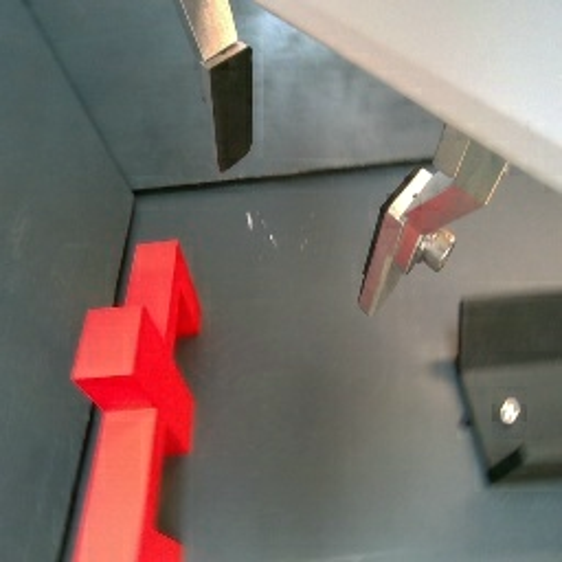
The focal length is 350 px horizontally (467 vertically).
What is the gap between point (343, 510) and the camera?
8.67 inches

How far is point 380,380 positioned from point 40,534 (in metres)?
0.237

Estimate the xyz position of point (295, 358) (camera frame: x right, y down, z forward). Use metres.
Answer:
(0.016, 0.044, 0.271)

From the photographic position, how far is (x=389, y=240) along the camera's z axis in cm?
11.4

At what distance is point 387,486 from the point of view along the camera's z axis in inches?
8.83

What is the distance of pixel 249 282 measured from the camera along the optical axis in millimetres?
307

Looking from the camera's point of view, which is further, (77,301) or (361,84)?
(361,84)

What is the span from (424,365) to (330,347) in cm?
7.2

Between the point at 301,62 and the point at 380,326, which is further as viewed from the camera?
the point at 301,62

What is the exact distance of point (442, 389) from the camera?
0.250 metres

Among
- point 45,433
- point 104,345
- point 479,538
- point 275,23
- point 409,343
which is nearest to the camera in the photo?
point 104,345

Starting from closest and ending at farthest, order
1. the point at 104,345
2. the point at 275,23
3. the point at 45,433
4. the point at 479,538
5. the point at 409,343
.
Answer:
the point at 104,345, the point at 479,538, the point at 45,433, the point at 409,343, the point at 275,23

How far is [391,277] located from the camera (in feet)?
0.408

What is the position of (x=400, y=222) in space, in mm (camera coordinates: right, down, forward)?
(39, -14, 107)

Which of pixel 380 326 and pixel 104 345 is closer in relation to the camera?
pixel 104 345

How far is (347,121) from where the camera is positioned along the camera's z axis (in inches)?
13.64

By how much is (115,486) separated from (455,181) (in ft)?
0.595

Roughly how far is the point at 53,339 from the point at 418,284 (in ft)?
0.954

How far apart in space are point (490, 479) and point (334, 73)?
28.9cm

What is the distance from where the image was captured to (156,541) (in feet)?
0.590

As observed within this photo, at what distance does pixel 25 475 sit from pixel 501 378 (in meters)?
0.324

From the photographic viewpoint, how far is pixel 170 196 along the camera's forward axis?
364 millimetres

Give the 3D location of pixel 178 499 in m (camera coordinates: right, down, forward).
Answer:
(-0.064, 0.109, 0.231)
